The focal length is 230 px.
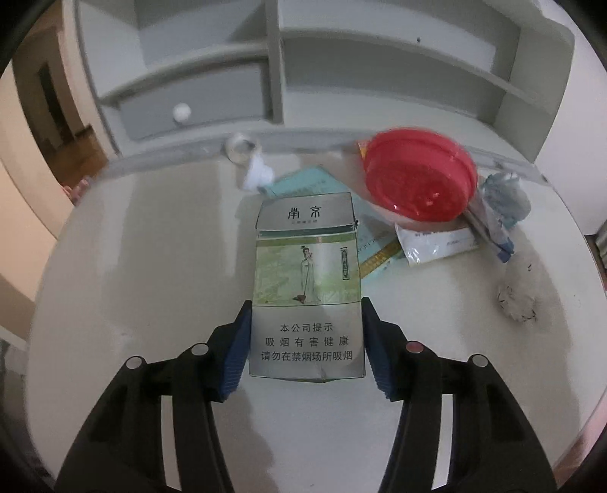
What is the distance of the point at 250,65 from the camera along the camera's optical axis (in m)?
0.20

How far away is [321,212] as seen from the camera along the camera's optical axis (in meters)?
0.13

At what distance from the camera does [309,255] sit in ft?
0.40

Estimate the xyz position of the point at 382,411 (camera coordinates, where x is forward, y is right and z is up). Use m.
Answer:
(0.097, 0.043, -0.088)

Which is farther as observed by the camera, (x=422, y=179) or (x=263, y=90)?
(x=263, y=90)

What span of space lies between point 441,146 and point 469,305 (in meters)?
0.11

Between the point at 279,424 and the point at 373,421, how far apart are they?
5.0 cm

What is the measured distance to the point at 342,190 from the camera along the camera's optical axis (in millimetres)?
189

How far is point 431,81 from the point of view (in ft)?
1.01

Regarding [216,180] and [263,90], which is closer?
[216,180]

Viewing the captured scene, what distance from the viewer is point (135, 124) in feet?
0.79

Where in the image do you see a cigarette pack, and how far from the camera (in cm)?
(307,288), 11.5 cm

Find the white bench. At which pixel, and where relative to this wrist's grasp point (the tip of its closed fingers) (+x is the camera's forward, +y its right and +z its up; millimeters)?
(152, 247), offset (26, -119, 34)

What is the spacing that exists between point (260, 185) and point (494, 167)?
12.76 inches

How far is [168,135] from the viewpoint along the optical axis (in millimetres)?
261

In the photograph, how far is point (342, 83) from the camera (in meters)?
0.33

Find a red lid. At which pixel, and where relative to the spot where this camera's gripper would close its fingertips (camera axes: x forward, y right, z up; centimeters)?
[419, 175], offset (0.2, 7.6, 8.1)

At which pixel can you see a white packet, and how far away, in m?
(436, 243), 0.156 m

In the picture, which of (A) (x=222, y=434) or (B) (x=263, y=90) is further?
(B) (x=263, y=90)

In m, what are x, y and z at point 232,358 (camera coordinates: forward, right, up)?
(0.078, -0.027, -0.042)

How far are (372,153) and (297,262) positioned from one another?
0.298ft
